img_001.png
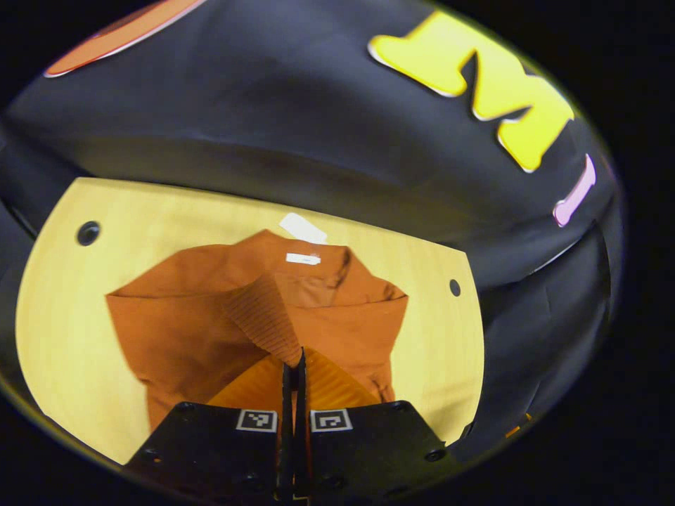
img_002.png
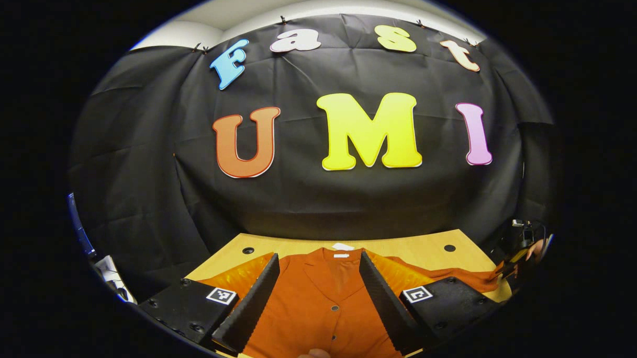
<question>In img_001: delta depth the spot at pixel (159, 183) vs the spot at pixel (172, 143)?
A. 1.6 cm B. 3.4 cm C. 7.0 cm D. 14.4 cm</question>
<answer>C.</answer>
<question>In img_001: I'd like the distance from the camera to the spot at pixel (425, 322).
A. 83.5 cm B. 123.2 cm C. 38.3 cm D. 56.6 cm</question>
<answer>C.</answer>
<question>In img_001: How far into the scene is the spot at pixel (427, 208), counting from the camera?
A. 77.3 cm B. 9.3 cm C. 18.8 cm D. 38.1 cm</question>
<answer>D.</answer>
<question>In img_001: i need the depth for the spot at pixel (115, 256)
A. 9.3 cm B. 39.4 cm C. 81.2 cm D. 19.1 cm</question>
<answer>D.</answer>
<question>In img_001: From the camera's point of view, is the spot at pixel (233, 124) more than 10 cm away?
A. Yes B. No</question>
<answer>A.</answer>
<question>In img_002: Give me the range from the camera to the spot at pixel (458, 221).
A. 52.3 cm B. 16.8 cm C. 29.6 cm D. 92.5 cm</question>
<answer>A.</answer>
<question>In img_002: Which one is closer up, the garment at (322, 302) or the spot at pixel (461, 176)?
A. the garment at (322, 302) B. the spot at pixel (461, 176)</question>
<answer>A.</answer>
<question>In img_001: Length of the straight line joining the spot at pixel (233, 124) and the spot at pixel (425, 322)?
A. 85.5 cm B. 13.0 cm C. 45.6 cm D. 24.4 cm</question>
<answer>C.</answer>
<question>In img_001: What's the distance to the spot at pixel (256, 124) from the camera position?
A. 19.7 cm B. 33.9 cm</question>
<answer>A.</answer>
